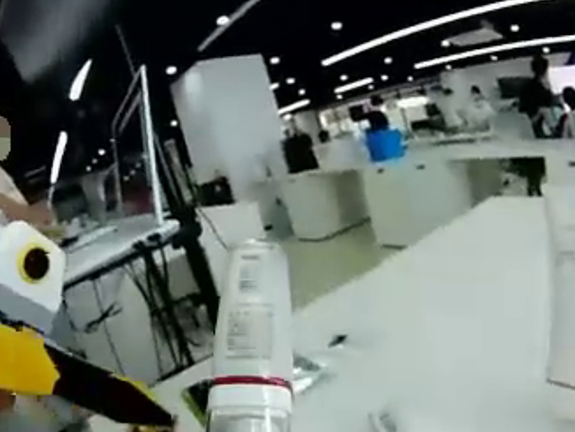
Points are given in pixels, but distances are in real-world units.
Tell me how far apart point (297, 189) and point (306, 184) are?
12.0 cm

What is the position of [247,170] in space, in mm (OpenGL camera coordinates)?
(-483, 579, -4633)

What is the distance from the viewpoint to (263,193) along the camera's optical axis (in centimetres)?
463.3

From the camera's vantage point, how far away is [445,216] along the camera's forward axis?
269.3 cm

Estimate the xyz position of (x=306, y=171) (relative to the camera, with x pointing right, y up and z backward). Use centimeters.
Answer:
(19.4, 45.9, -385.2)

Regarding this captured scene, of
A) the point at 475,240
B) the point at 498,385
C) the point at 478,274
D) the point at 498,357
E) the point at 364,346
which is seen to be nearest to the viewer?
the point at 498,385

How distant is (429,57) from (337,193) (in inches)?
128.61

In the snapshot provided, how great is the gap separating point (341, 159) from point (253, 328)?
3578mm

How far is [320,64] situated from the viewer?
5.350 metres

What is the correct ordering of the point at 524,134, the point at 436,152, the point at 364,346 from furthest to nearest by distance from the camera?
the point at 524,134 > the point at 436,152 > the point at 364,346

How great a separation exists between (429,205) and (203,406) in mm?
2703

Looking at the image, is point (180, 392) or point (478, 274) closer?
point (180, 392)

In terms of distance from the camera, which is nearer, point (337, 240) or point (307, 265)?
point (307, 265)

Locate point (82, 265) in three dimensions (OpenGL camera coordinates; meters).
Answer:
(-0.282, -0.059, -0.456)

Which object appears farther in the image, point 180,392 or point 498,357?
point 180,392

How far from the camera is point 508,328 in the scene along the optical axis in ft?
1.234

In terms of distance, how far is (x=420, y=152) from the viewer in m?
3.246

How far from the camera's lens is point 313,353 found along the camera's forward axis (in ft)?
1.434

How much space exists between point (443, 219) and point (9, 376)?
9.563 feet

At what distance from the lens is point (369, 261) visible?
2993 millimetres

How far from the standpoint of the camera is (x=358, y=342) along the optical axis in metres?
0.437

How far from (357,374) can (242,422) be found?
30.9 cm

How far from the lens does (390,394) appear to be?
326mm
